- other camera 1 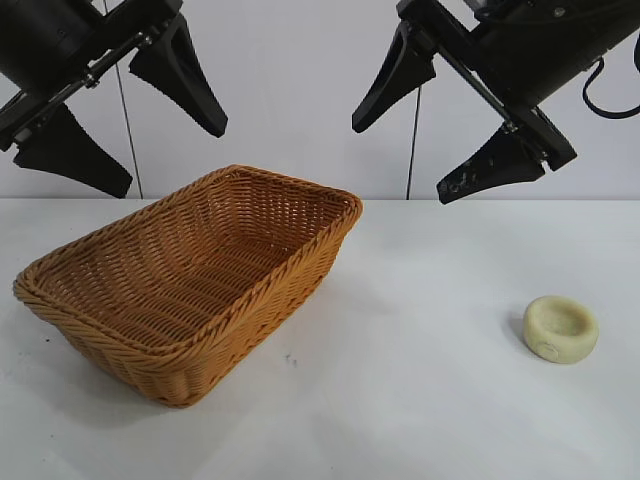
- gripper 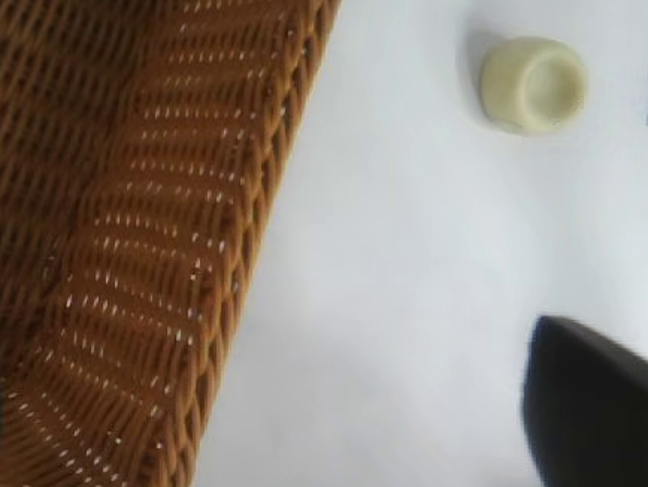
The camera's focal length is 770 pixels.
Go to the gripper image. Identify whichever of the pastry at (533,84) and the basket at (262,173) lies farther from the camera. The pastry.
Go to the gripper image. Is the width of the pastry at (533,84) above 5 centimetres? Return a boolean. True
